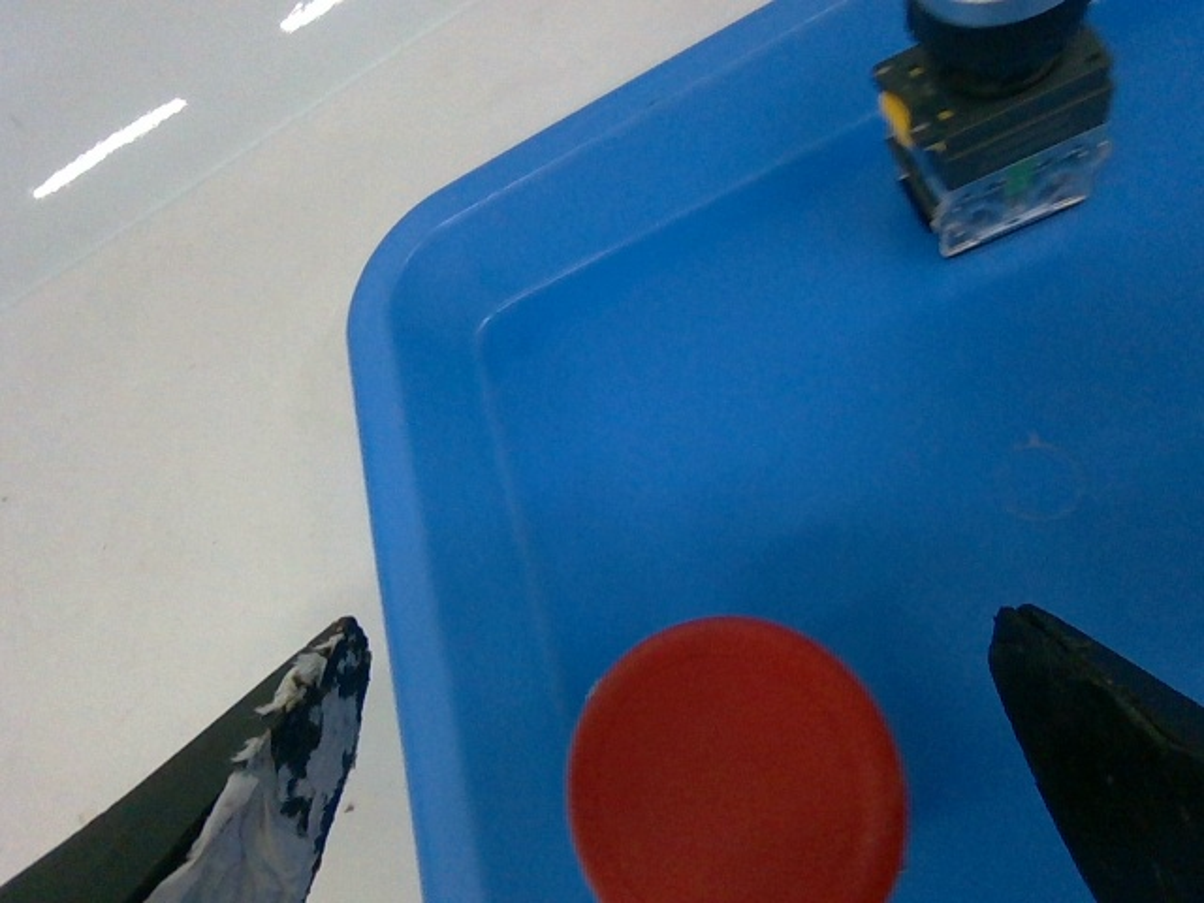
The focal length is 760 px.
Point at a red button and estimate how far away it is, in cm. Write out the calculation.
Position in the image: (740, 760)
Opposite edges: (570, 760), (900, 760)
Span in pixels = 900 − 570 = 330 px
Actual span ≈ 3.5 cm
Distance from the camera = focal length × actual span / span in pixels = 760 × 3.5 / 330 = 8.1 cm
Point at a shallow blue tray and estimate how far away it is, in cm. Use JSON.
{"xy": [384, 471], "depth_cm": 17.1}
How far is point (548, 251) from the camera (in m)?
0.209
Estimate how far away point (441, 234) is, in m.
0.201
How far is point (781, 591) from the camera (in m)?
0.159
